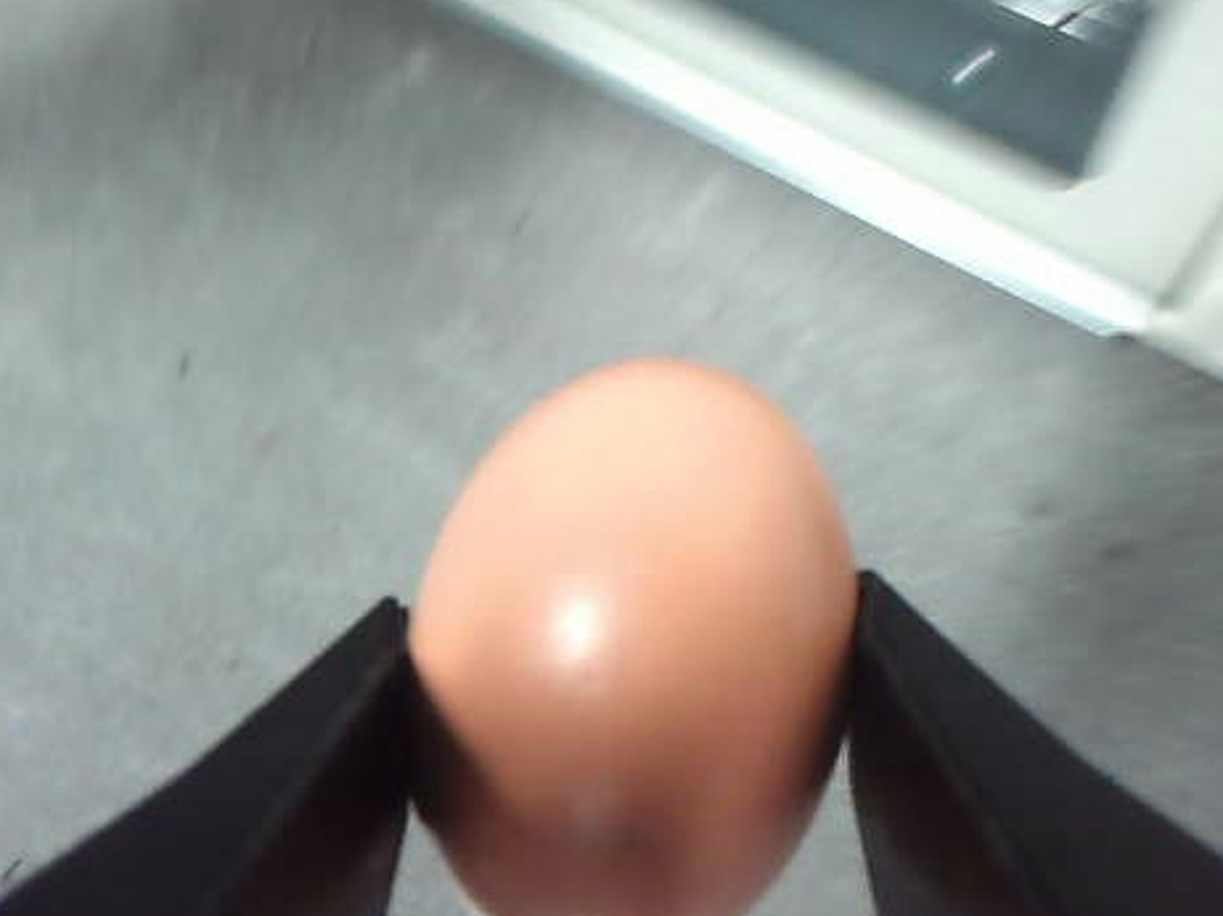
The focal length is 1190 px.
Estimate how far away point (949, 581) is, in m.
0.350
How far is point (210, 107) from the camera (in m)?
0.453
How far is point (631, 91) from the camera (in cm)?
41.0
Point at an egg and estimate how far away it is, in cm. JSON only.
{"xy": [634, 612], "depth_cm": 9.8}
